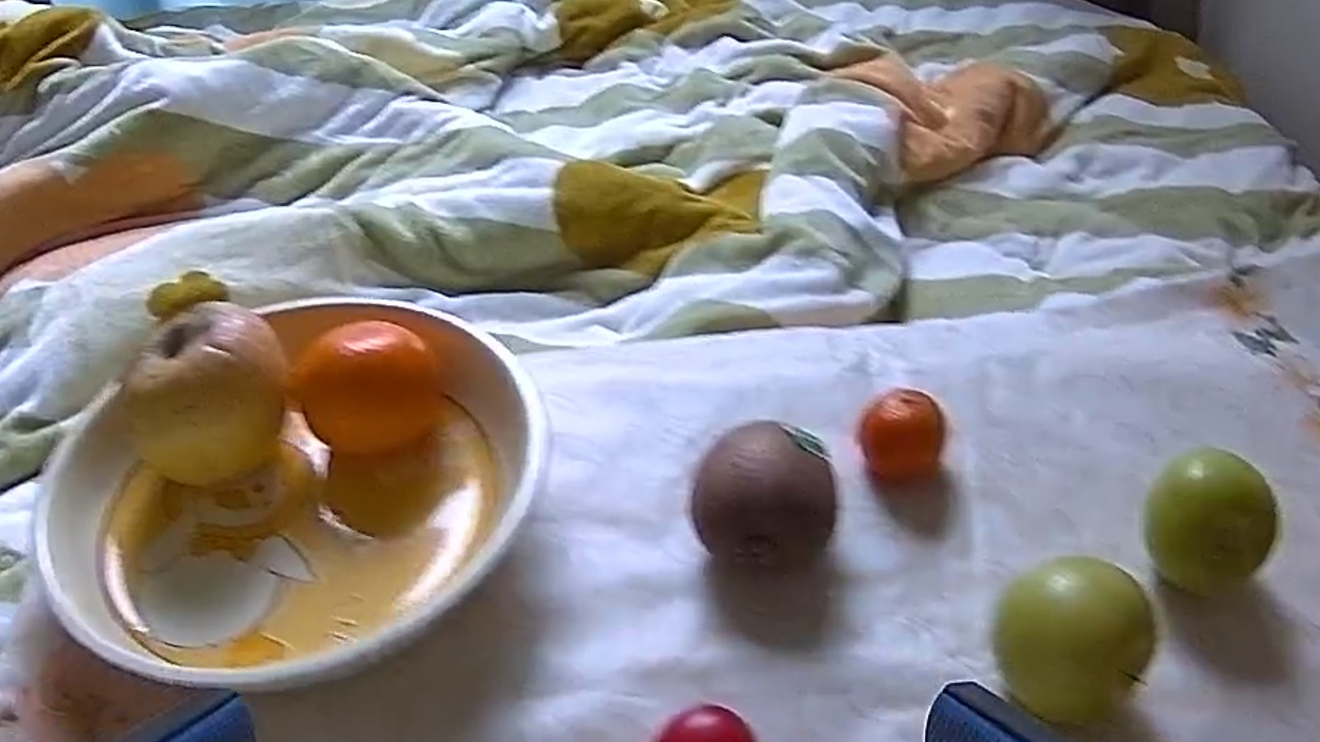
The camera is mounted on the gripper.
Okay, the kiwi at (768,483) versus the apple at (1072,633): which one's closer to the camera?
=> the apple
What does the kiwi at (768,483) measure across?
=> 4.8 cm
